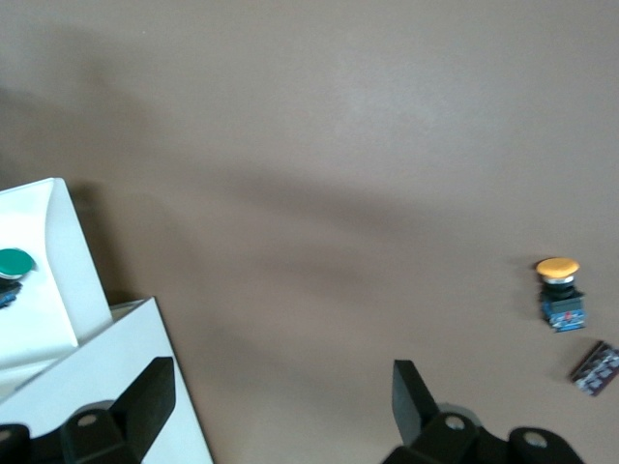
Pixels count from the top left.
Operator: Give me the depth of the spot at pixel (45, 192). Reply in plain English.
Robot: The spot at pixel (45, 192) sits 41.0 cm from the camera.
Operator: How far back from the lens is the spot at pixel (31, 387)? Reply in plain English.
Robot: The depth of the spot at pixel (31, 387) is 33.2 cm.
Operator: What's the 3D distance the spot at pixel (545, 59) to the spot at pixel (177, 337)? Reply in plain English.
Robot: In the real scene, the spot at pixel (545, 59) and the spot at pixel (177, 337) are separated by 56.5 cm, point to point.
